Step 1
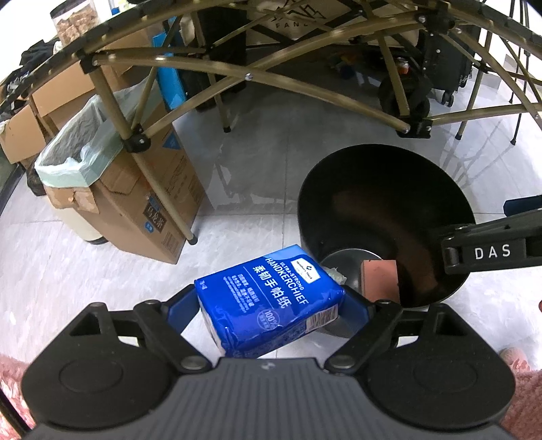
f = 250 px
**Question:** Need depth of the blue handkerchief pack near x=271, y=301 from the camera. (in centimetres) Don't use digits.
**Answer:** twelve centimetres

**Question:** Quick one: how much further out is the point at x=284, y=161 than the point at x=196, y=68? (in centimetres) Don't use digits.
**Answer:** forty-seven centimetres

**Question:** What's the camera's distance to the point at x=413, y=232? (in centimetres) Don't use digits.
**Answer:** thirty-six centimetres

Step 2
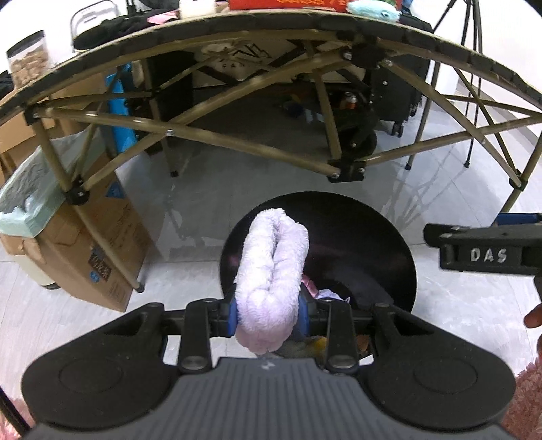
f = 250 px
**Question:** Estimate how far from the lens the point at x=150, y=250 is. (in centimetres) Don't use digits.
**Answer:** sixty-two centimetres

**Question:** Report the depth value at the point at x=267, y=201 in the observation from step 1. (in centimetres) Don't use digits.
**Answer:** sixty-three centimetres

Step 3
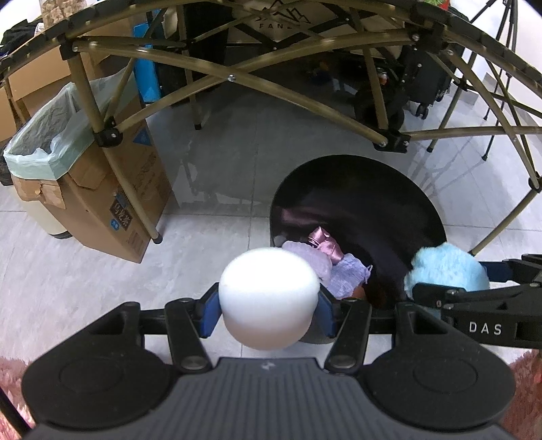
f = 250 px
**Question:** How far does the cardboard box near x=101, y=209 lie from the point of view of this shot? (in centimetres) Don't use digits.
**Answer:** thirty-six centimetres

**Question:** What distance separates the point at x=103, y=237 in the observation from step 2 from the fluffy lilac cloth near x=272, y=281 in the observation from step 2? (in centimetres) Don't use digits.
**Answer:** forty centimetres

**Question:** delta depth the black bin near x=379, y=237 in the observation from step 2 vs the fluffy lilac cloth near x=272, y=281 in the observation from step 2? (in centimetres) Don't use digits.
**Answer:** eighteen centimetres

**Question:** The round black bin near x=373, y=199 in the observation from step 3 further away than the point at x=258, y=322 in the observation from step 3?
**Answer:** yes

